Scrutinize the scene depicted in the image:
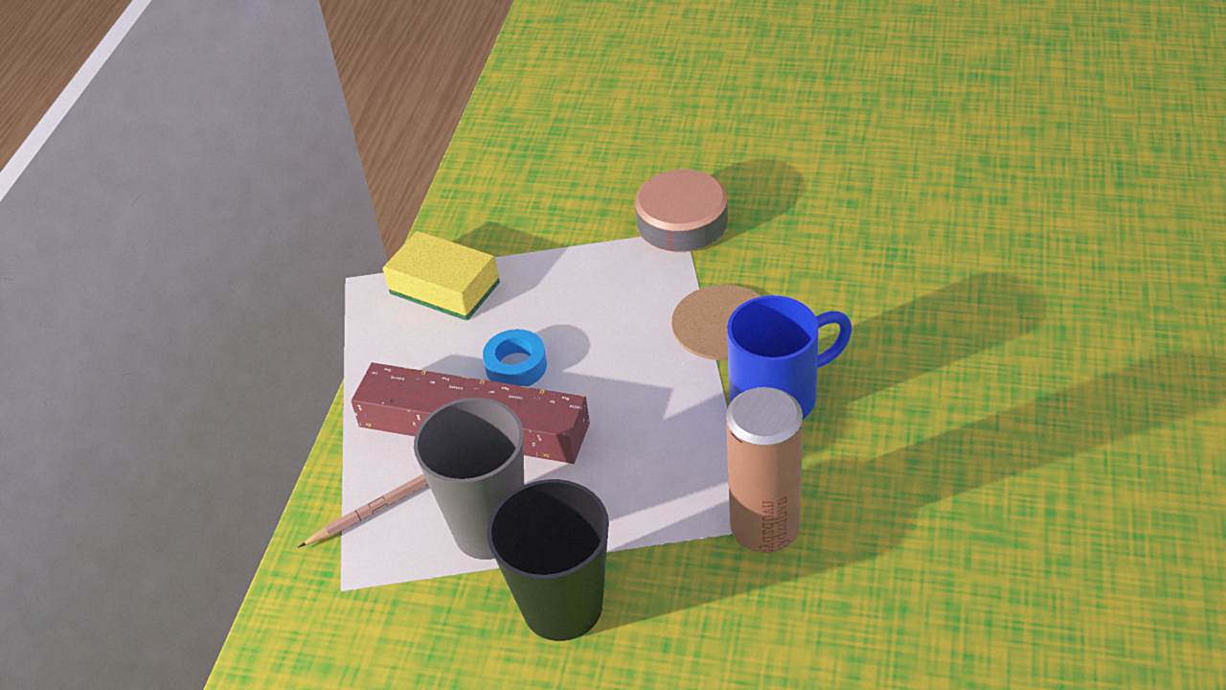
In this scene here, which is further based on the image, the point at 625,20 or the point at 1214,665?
the point at 625,20

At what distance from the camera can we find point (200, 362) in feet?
5.410

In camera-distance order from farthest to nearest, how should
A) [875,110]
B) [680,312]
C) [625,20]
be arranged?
[625,20] → [875,110] → [680,312]

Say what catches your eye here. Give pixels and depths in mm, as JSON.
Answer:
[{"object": "pencil", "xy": [368, 510], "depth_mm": 1131}, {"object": "mug", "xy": [779, 337], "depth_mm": 1189}]

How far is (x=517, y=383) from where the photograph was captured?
3.986 ft

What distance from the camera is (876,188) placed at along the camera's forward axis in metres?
1.363

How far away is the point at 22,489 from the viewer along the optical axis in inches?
52.55

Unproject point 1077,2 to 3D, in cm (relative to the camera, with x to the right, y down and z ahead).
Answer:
(49.8, -36.7, 154.6)

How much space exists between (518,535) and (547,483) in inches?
1.85

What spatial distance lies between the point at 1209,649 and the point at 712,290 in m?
0.501

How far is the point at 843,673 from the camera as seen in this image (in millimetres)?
1009

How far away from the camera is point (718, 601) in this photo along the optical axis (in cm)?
105.8

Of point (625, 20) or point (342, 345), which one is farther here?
point (342, 345)

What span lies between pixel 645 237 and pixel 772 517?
368 millimetres

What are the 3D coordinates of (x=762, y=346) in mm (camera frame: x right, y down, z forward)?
(125, 1, 1197)

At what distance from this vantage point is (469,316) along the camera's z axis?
4.202 feet

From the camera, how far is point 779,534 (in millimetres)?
1064

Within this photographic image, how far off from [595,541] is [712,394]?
213 mm
